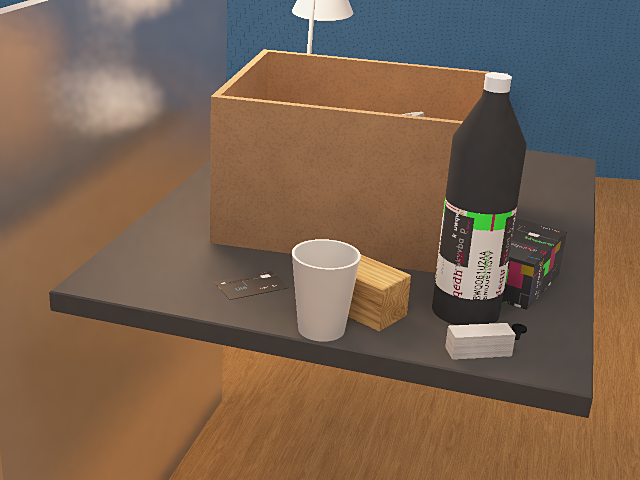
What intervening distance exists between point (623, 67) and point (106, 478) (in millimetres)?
2866

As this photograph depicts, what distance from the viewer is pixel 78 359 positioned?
148.3 centimetres

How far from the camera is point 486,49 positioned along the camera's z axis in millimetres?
3718

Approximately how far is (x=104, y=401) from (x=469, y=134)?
0.878 m

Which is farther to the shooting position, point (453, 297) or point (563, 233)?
point (563, 233)

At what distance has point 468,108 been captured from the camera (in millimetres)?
1471

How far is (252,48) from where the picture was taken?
3.755m

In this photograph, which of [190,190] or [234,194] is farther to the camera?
[190,190]

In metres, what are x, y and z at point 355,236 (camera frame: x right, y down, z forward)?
(0.050, -0.005, 1.281)

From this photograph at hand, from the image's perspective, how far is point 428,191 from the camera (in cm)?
123.4

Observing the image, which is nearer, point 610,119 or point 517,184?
point 517,184

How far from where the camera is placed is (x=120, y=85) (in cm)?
146.9

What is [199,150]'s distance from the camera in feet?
6.068

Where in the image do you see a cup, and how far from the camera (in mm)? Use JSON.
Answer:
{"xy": [324, 287], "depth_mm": 1053}

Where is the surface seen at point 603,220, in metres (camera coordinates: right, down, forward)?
(1.086, -0.075, 3.484)

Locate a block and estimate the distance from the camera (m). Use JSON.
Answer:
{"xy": [480, 341], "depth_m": 1.070}

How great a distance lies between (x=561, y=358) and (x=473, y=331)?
0.372ft

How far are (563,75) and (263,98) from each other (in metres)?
2.539

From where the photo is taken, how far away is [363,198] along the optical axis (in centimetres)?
125.5
